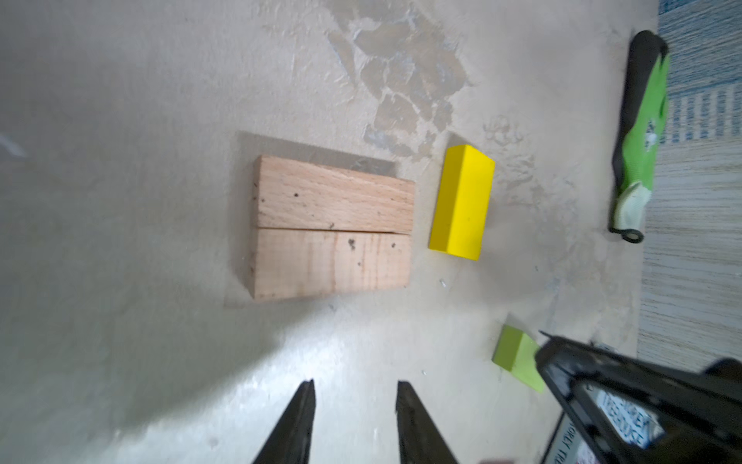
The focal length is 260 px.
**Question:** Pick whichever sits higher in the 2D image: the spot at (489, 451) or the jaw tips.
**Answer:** The jaw tips are higher in the 2D image.

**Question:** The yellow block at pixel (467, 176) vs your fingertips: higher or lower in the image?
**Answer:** The yellow block at pixel (467, 176) is higher in the image.

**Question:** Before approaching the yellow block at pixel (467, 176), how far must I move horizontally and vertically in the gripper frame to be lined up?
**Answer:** The in-plane displacement from the gripper axis to the yellow block at pixel (467, 176) amounts to 6.7 centimetres to the right and 4.3 centimetres up.

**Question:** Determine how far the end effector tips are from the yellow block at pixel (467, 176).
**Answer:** The gap between the jaw tips and the yellow block at pixel (467, 176) is about 11.7 centimetres.

